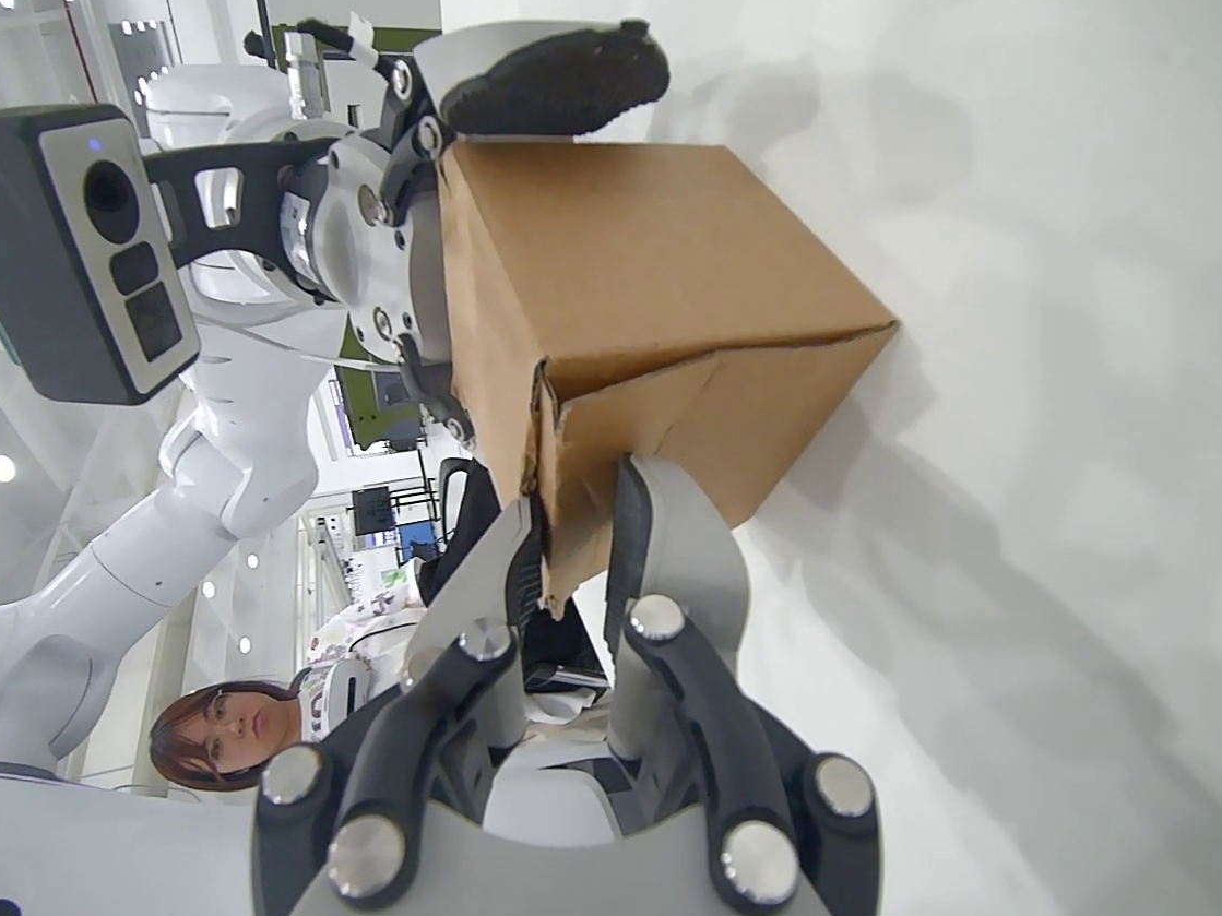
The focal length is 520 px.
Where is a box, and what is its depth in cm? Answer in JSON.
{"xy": [637, 297], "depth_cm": 9.7}
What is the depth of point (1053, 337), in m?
0.08
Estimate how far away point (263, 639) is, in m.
5.36
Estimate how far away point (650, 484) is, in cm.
10.3
